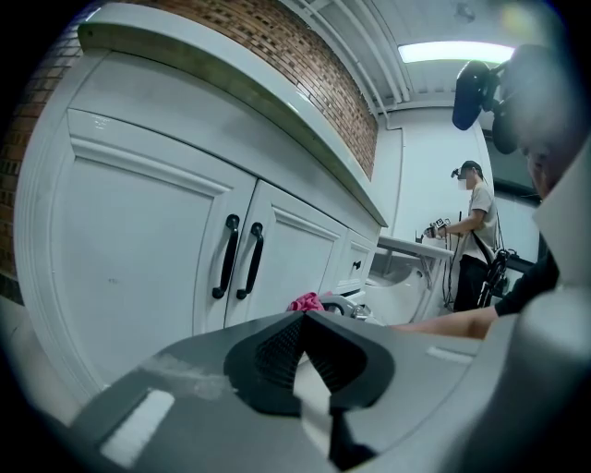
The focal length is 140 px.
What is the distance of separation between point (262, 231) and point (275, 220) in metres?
0.029

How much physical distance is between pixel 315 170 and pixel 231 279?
248mm

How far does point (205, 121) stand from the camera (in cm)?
12.1

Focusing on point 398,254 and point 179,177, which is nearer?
point 179,177

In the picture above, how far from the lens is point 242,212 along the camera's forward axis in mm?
187

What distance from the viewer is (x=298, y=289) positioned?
30.4 centimetres

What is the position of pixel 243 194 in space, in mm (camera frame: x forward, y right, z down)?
(183, -78, -61)

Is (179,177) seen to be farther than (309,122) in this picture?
No

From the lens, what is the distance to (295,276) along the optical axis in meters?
0.288

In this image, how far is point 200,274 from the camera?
0.162 meters

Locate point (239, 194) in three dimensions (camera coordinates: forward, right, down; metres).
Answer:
(0.179, -0.081, -0.060)

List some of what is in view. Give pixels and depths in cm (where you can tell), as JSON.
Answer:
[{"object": "cabinet doors", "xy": [149, 241]}, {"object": "cloth", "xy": [305, 302], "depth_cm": 29.5}]

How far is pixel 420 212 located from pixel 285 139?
1.666 meters

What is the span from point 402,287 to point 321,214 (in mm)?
873

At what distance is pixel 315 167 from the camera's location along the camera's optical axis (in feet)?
0.853

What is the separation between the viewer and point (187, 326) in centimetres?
15.4

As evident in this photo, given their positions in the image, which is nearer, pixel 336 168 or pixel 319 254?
pixel 336 168

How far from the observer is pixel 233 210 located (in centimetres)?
17.8
